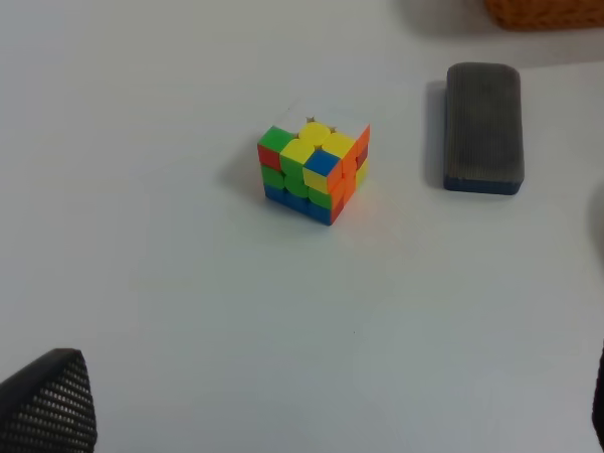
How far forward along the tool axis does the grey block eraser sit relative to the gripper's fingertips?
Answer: Close to 0.285 meters.
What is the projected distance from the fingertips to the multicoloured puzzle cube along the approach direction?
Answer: The multicoloured puzzle cube is 0.218 meters ahead.
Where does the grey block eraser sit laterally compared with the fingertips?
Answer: Close to 0.101 meters to the right.
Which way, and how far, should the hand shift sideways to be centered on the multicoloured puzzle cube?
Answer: 0.007 meters to the left, more or less.
